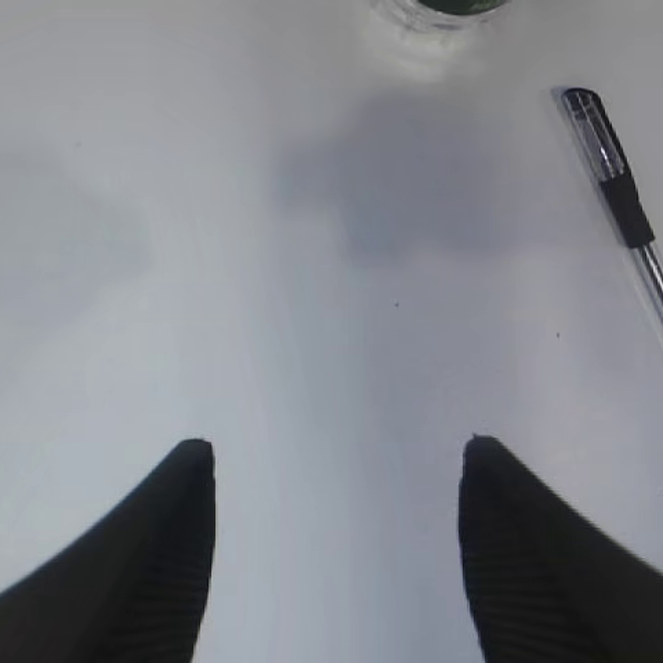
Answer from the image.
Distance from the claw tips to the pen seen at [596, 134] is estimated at 0.208 metres.
